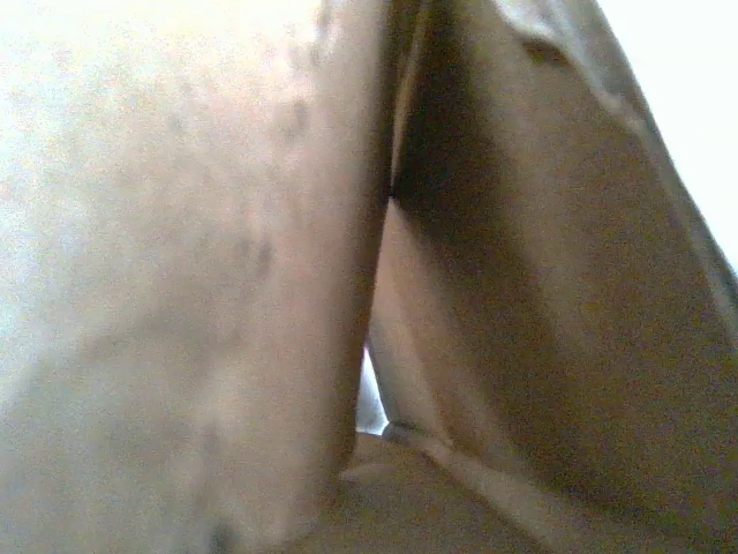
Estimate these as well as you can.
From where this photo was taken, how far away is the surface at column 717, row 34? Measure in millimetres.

293 mm from the camera.

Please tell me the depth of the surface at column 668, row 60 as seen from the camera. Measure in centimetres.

About 27.6 cm.

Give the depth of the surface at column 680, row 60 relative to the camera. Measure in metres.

Roughly 0.277 m.

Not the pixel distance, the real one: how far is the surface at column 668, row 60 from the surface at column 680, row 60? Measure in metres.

Around 0.009 m, point to point.

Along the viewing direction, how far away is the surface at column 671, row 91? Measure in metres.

It's roughly 0.265 m from the lens.

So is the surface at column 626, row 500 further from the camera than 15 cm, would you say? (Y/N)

N

